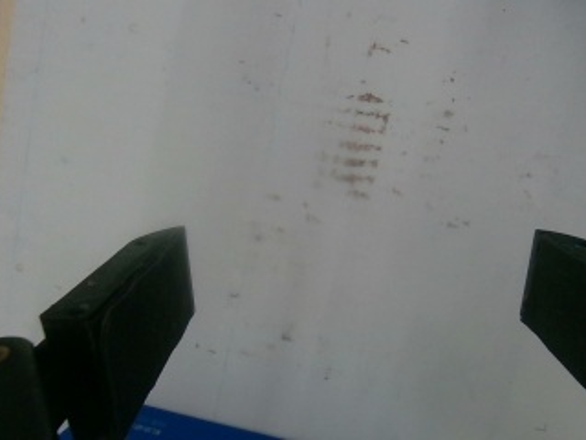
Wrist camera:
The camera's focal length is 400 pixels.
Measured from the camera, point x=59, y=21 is 0.293 meters away.
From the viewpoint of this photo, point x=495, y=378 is 0.281 meters away.
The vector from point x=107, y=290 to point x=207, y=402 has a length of 0.275 meters.
